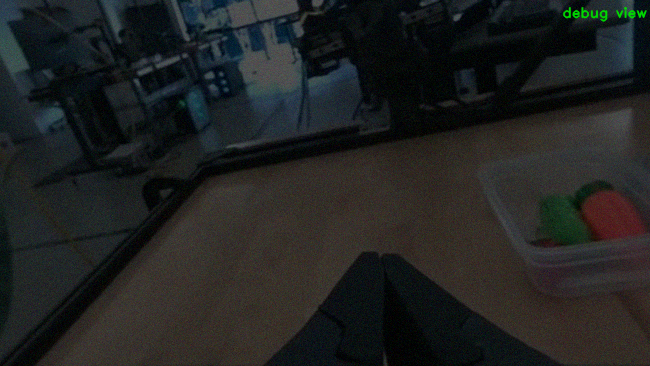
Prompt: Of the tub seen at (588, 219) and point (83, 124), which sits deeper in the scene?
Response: Point (83, 124).

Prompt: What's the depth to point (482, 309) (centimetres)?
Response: 34.3cm.

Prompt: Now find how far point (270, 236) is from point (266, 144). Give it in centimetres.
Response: 33.8cm.

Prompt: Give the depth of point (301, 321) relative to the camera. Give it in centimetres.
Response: 38.2cm.

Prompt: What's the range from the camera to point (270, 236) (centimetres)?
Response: 54.0cm.

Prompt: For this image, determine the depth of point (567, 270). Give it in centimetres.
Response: 31.0cm.

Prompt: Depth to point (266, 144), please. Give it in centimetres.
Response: 84.8cm.

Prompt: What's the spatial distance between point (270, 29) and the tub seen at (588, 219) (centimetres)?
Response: 480.0cm.

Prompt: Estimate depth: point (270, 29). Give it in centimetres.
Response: 481.1cm.

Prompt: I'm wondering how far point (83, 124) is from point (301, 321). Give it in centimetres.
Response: 448.1cm.

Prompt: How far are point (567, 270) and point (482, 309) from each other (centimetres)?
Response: 6.8cm.

